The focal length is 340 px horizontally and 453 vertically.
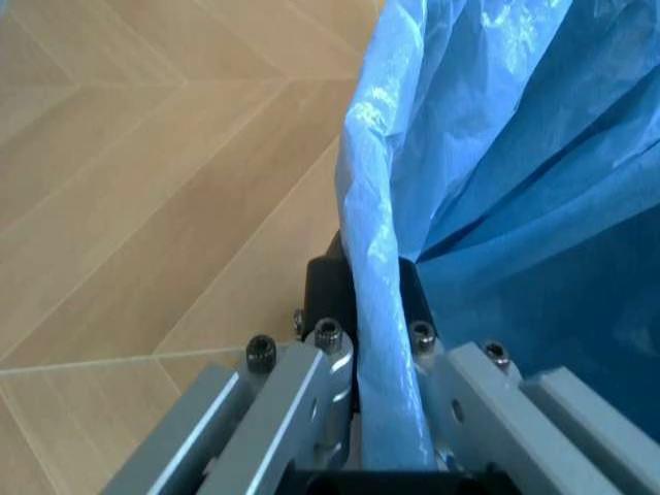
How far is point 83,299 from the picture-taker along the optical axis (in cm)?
45.4

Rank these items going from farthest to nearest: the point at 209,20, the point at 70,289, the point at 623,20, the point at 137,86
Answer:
the point at 209,20 → the point at 137,86 → the point at 70,289 → the point at 623,20

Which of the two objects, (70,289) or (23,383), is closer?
(23,383)

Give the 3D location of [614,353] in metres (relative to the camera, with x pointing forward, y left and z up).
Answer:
(0.185, -0.161, -0.043)

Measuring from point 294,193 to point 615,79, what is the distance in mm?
440

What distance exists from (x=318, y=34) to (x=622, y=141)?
652 millimetres

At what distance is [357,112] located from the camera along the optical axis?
9.2 cm

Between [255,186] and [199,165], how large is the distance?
3.92 inches

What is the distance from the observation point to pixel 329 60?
0.68 m

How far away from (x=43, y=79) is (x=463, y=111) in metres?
0.77

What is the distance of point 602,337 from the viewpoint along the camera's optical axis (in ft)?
0.62

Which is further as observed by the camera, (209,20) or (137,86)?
(209,20)

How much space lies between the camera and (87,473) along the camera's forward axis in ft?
1.23

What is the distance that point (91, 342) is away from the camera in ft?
1.42

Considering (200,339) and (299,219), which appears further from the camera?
(299,219)

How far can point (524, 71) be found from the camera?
0.16 metres

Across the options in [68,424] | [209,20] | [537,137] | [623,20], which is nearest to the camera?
[623,20]

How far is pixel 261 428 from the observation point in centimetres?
6.9

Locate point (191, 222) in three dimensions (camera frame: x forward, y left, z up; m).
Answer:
(0.514, 0.210, 0.033)

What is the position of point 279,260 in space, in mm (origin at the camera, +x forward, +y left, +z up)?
(502, 71, -11)

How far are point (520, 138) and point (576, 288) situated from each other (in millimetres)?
73

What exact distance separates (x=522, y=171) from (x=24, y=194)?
67.3 centimetres

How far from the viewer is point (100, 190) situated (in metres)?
0.53
